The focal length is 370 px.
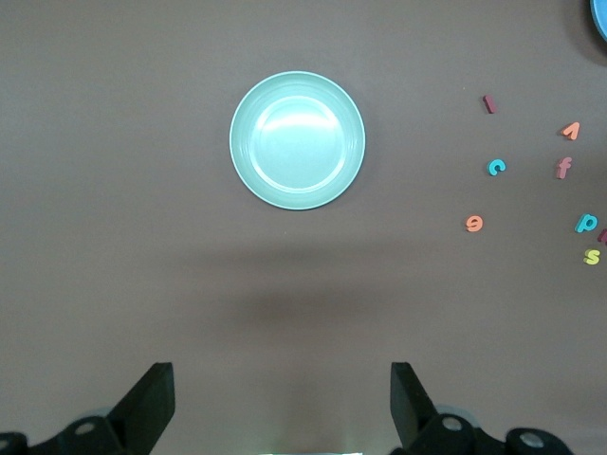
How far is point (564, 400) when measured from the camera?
2.098 feet

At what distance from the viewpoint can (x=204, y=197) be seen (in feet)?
1.86

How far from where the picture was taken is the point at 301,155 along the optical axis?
1.816 feet

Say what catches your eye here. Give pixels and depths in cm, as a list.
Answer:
- green plate [296, 140]: 54.9 cm

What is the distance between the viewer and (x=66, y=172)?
0.56 metres

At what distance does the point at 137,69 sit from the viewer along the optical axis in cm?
53.3

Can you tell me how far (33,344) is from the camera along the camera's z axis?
1.981ft

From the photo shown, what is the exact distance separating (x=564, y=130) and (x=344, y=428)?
60.4 cm

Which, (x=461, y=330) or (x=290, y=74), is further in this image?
(x=461, y=330)

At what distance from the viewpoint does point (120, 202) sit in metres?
0.57

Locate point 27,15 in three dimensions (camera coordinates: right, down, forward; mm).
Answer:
(-394, -306, 519)

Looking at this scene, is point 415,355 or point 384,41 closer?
point 384,41

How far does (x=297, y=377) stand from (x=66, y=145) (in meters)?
0.52

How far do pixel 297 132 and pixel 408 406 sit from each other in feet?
1.55

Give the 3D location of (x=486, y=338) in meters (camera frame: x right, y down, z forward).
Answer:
(0.303, 0.181, 0.616)

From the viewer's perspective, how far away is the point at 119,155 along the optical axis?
0.55m

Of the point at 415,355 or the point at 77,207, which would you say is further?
the point at 415,355

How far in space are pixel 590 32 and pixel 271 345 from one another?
67.9cm
